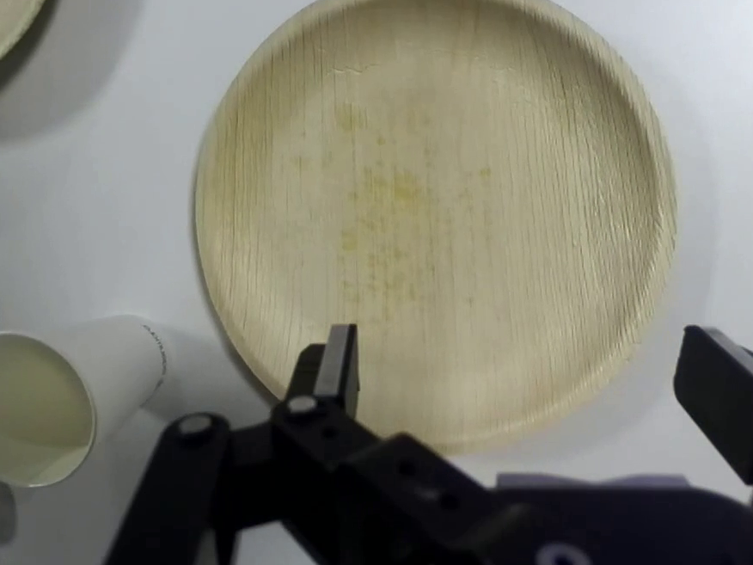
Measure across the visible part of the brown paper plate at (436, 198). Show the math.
True size ≈ 25.2 cm
Edges: (212, 121), (660, 291)
Apparent size = √((660 - 212)² + (291 - 121)²) = 479 px
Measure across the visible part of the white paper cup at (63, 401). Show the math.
True size ≈ 6.8 cm
Edges: (54, 331), (72, 472)
Apparent size = √((72 - 54)² + (472 - 331)²) = 142 px
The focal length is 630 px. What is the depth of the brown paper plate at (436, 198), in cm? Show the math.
Depth = focal length · true size / apparent size = 630 · 25.2 / 479 = 33.1 cm
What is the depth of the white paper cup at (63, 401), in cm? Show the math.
Depth = focal length · true size / apparent size = 630 · 6.8 / 142 = 30.2 cm
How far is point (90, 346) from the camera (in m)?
0.32
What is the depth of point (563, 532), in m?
0.08
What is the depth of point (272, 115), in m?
0.34
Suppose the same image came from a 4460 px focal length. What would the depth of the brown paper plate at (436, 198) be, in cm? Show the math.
Depth = focal length · true size / apparent size = 4460 · 25.2 / 479 = 234.6 cm
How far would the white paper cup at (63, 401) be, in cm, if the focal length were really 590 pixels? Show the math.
Depth = focal length · true size / apparent size = 590 · 6.8 / 142 = 28.3 cm
